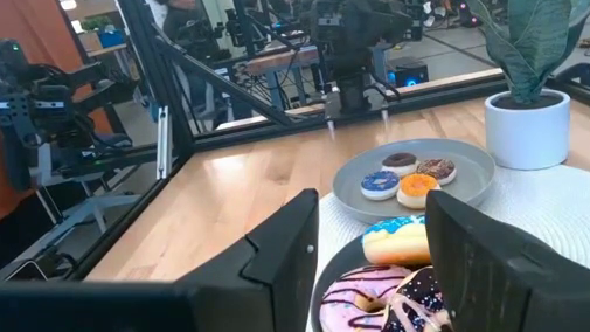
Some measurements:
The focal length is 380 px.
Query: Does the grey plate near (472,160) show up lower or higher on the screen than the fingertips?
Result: Higher
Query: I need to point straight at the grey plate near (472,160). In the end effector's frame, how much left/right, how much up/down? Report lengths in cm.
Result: 16.6 centimeters to the right and 12.1 centimeters down
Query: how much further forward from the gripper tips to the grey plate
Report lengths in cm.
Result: Approx. 35.9 centimeters
